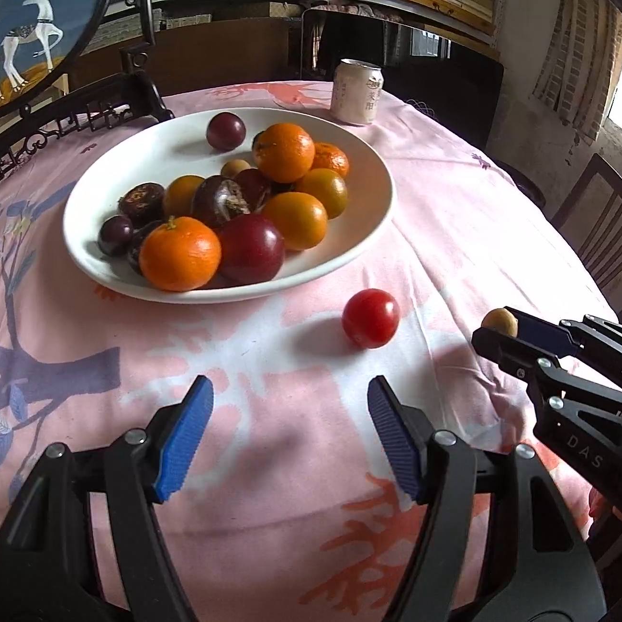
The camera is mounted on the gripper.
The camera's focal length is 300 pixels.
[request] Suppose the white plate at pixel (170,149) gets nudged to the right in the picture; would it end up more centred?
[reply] yes
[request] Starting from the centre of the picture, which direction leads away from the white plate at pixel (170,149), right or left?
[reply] right
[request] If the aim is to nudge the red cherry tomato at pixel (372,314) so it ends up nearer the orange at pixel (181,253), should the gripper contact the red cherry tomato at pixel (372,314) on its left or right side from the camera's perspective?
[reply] right
